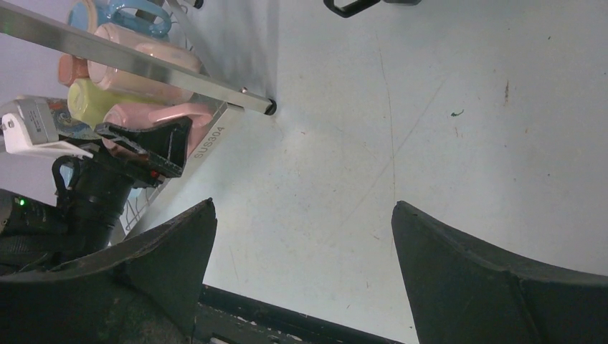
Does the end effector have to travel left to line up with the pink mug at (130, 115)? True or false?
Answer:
true
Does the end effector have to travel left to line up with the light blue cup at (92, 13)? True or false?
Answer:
true
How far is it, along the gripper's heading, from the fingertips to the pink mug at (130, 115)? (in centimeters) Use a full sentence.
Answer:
Counting only the direction the gripper points, the pink mug at (130, 115) is ahead of the jaw tips by 19.9 cm.
